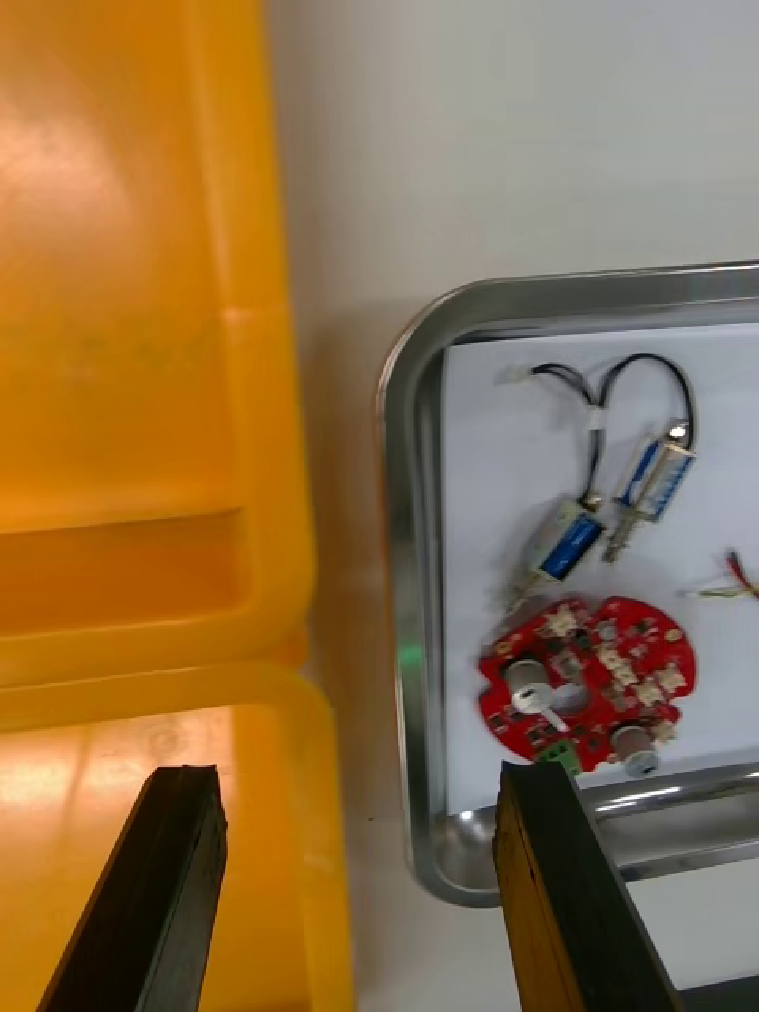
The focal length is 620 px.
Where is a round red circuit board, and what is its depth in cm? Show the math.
Position in the image: (623, 661)
Edge pixels: (486, 719), (688, 643)
Size in pixels = √((688 - 486)² + (719 - 643)²) = 216 px
True size ≈ 9.0 cm
Distance = focal length · true size / size in pixels = 620 · 9.0 / 216 = 25.8 cm
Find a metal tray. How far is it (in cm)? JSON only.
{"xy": [723, 813], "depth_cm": 28.7}
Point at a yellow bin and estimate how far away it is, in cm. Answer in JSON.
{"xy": [154, 503], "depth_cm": 22.2}
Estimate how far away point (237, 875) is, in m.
0.28
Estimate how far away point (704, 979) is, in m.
0.35
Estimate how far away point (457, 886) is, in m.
0.26
